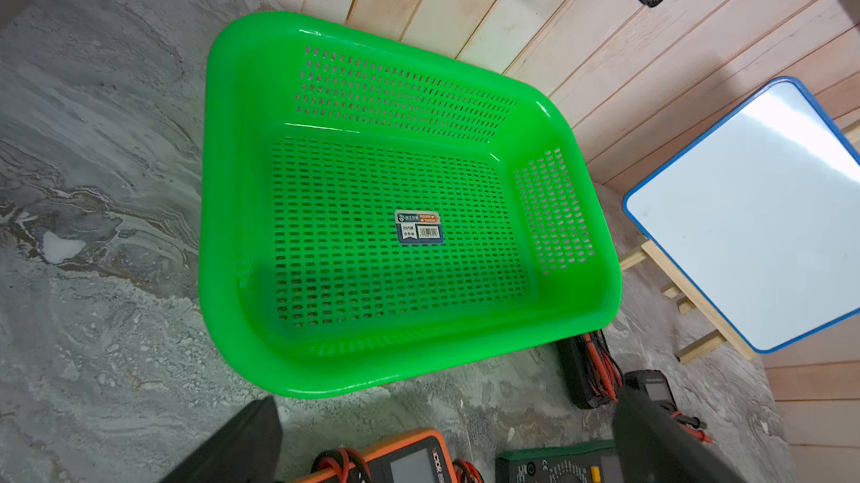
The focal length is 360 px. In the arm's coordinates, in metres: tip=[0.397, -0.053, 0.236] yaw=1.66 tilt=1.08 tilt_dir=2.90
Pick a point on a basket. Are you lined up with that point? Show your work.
Basket: at (398, 372)
Where the gripper would land if it went straight down: (292, 419)
Gap right in the image ≈ 0.041 m
Gap up in the image ≈ 0.022 m
Image right, in the arm's axes = (cos(yaw), sin(yaw)) = (cos(1.66), sin(1.66)) = (-0.089, 0.996)
Image up, in the arm's axes = (-sin(yaw), cos(yaw)) = (-0.996, -0.089)
Move = gap right × image right + gap up × image up = 0.041 × (-0.089, 0.996) + 0.022 × (-0.996, -0.089) = (-0.026, 0.039) m
Goal = tip + move = (0.397, -0.053) + (-0.026, 0.039) = (0.371, -0.014) m
Distance to move = √((-0.026)² + 0.039²) = 0.047 m
Lined up (within 0.02 m)? 0.047 ≥ 0.02, so no
